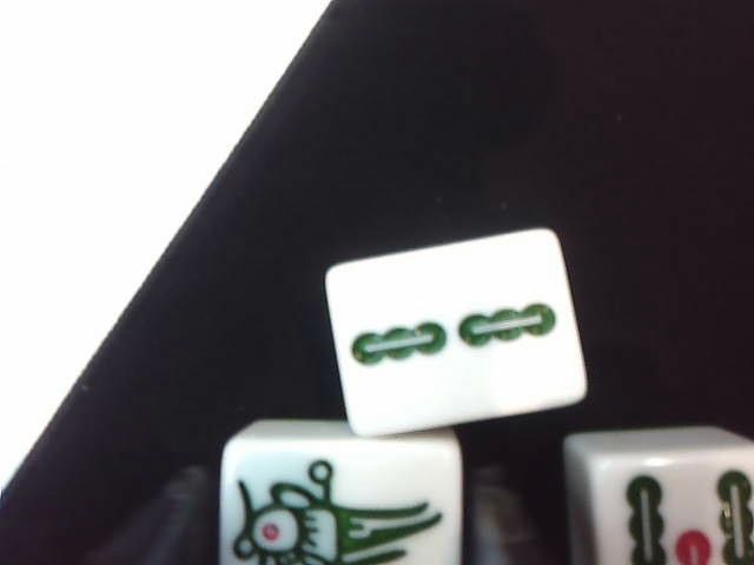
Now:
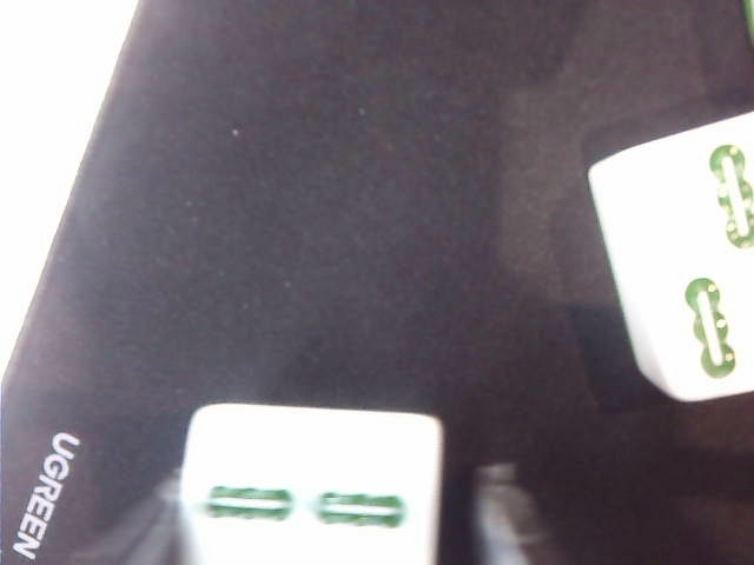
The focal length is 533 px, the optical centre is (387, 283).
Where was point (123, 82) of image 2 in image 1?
out of view
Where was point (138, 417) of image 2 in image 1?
out of view
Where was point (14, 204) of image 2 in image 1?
out of view
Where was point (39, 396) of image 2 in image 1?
out of view
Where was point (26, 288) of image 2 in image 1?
out of view
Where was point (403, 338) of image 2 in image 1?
out of view
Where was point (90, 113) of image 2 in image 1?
out of view
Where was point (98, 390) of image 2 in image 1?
out of view
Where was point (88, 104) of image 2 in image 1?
out of view
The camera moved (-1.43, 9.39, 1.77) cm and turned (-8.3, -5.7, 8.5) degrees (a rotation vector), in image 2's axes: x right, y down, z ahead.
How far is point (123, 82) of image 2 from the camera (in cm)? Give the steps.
Match in image 1: out of view, so can't triangulate
Depth ≈ 12.1 cm
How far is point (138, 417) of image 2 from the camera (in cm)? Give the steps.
Match in image 1: out of view, so can't triangulate
Depth ≈ 12.8 cm
